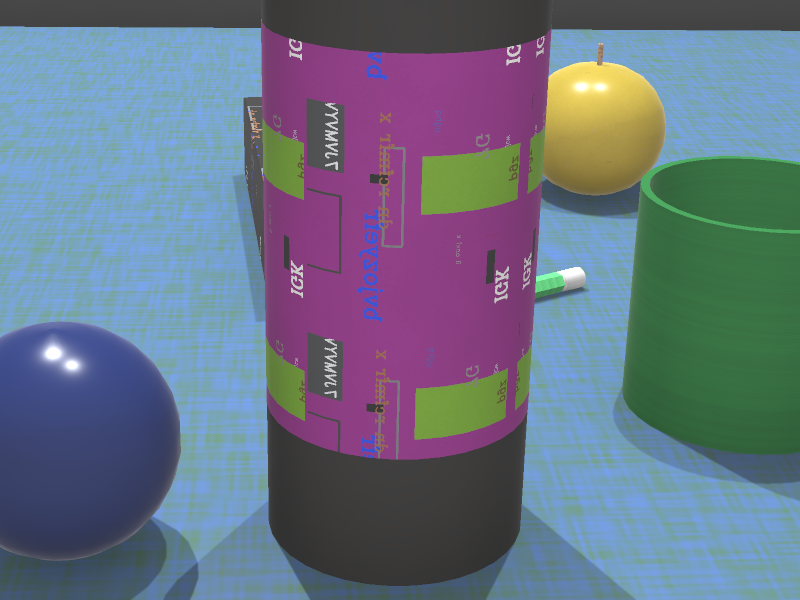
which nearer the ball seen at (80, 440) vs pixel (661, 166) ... the ball seen at (80, 440)
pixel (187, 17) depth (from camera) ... 41.6 in
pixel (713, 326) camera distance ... 18.5 in
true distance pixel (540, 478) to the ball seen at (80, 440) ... 6.1 in
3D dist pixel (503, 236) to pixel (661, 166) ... 6.0 in
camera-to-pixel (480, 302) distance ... 15.0 in
